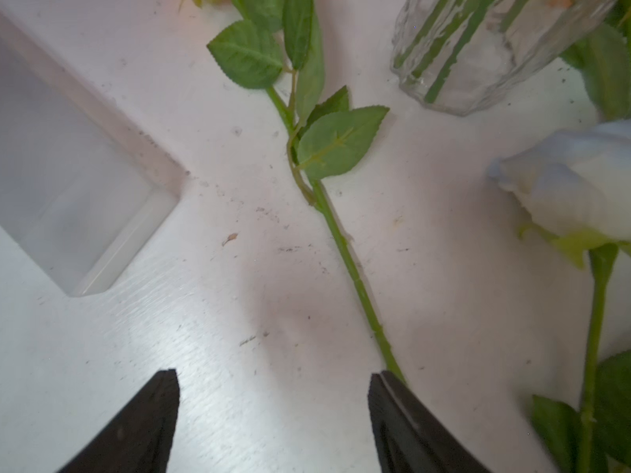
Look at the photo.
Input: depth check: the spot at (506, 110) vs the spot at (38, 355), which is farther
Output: the spot at (506, 110)
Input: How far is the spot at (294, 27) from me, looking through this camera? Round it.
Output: about 0.15 meters
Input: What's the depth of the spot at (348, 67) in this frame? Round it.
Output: about 0.18 meters
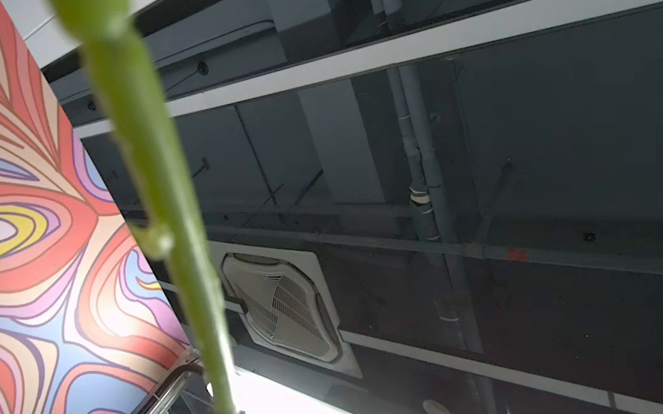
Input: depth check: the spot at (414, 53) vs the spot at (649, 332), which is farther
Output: the spot at (649, 332)
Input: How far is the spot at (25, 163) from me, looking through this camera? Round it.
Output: about 0.57 meters
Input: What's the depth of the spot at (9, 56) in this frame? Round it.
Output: about 0.55 meters
